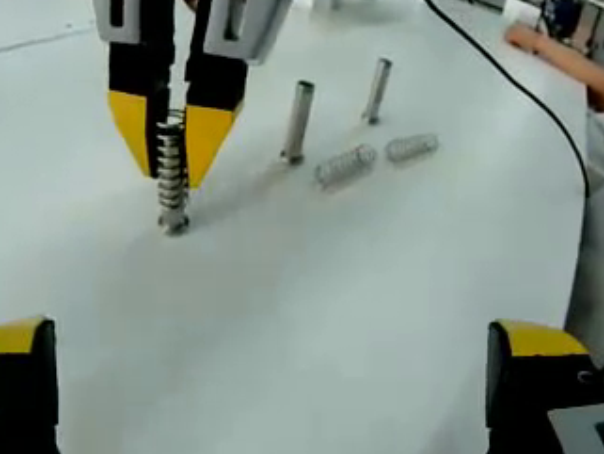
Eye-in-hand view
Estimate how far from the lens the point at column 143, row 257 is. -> About 18.7 cm.
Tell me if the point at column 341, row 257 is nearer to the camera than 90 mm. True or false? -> False.
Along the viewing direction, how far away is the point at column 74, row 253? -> About 17.7 cm.
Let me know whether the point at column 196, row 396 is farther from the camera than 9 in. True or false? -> False.
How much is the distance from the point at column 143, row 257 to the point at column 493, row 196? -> About 25.9 cm.
